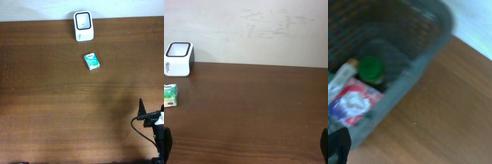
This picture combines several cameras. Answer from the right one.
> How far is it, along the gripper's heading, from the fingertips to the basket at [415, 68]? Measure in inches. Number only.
6
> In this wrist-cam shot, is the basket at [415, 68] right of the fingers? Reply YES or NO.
NO
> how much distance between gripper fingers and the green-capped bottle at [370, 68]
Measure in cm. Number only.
37
